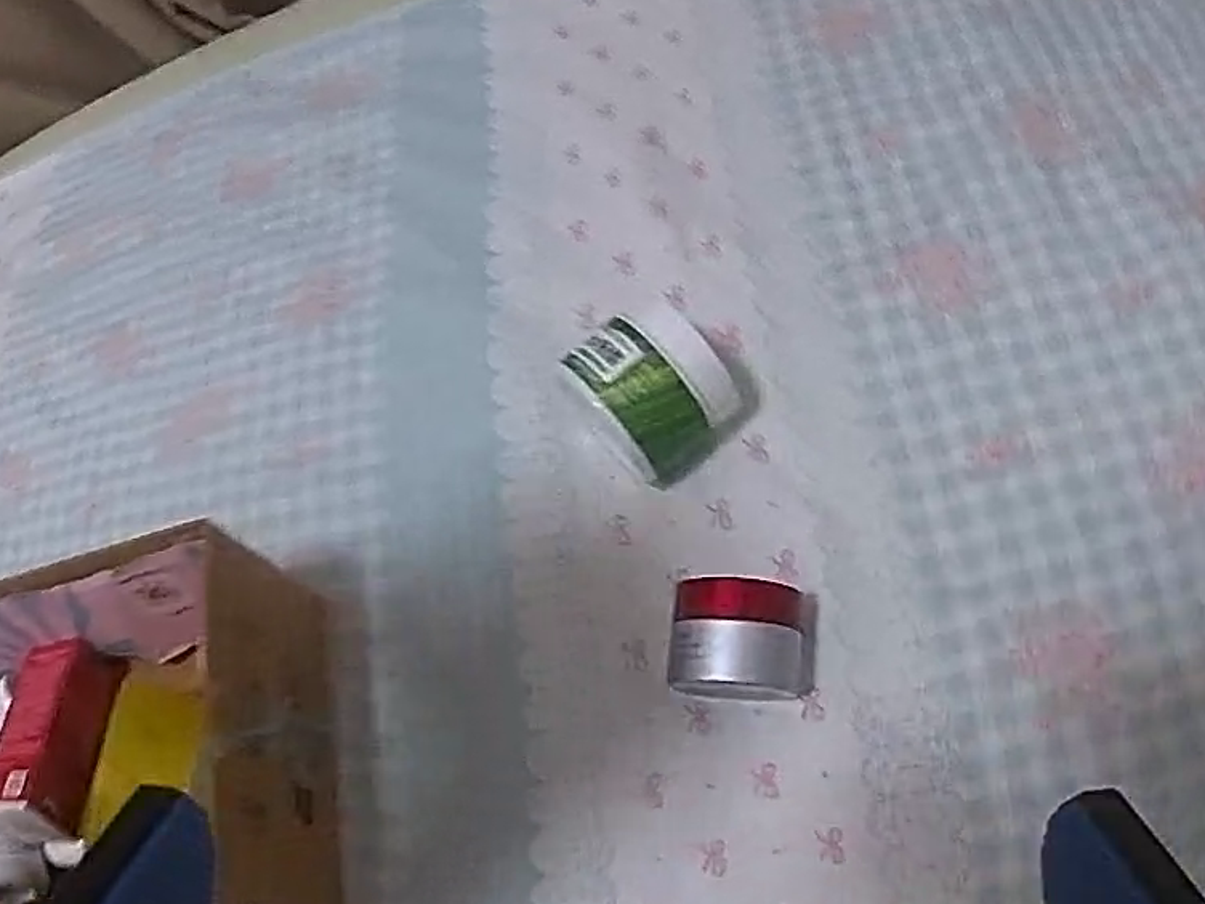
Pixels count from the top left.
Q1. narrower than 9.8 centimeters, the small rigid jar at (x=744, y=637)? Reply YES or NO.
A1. YES

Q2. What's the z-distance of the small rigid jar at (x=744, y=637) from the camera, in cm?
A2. 35.8 centimeters

